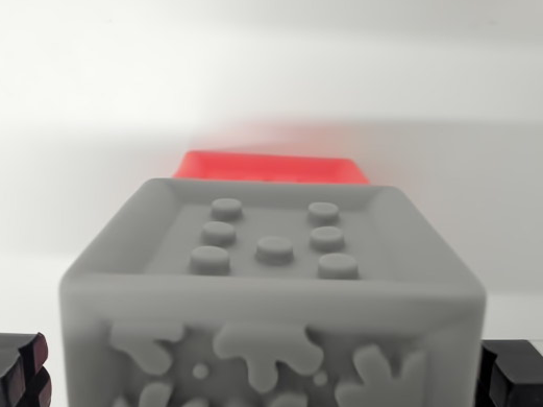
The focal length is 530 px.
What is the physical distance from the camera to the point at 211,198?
4.02 inches

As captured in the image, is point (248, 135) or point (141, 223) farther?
point (248, 135)

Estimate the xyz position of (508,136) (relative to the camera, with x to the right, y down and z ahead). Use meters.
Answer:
(0.074, -0.021, 0.167)

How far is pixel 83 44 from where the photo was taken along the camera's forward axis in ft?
0.531

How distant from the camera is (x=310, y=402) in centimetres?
7.3

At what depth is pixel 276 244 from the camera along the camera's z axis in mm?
81

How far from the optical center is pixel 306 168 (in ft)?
0.523

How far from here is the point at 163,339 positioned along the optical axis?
2.76 inches

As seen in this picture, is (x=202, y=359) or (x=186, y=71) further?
(x=186, y=71)

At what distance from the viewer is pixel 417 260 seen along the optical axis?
82 millimetres

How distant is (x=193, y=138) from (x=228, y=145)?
0.038ft

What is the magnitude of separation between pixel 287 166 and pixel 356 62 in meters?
0.038

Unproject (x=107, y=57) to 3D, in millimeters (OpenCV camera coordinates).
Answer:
(-50, -45, 163)

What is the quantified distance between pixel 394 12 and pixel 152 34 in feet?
0.238

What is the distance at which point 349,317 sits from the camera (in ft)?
0.227

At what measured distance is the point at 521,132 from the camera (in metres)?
0.166

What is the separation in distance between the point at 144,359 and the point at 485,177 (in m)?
0.134

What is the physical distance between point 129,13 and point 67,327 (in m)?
0.117

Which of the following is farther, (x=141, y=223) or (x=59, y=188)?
(x=59, y=188)

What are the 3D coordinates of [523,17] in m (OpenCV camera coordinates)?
(0.074, -0.055, 0.158)

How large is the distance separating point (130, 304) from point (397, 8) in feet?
0.415
